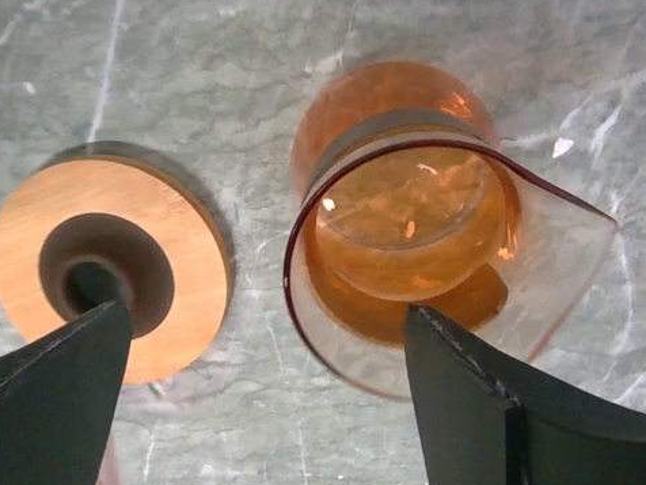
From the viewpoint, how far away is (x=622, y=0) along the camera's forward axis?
24.3 cm

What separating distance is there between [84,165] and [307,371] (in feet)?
0.498

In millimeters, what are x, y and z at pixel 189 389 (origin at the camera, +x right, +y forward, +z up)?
(-74, 319, -80)

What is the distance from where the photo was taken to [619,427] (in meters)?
0.071

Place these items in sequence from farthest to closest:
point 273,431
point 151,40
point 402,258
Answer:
1. point 273,431
2. point 402,258
3. point 151,40

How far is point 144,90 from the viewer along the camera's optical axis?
0.262 metres

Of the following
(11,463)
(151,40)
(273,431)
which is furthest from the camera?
(273,431)

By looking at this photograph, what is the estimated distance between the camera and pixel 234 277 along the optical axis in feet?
0.963

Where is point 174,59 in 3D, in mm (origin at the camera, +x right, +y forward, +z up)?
(-66, 257, 81)

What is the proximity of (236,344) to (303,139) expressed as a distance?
114mm

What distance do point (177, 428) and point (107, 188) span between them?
0.145 m

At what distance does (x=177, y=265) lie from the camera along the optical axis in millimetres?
278

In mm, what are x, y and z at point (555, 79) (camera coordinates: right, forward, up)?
(98, 254, 69)

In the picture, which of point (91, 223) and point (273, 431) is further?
point (273, 431)

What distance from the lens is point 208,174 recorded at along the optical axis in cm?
27.5

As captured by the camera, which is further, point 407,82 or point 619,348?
point 619,348

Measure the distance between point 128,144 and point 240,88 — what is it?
0.060 meters

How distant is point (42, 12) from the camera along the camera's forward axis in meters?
0.252

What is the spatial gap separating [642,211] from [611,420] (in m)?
0.229

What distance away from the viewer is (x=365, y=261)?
282mm

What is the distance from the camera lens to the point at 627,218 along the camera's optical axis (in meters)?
0.275

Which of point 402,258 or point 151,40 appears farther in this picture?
point 402,258

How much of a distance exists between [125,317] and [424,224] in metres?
0.166
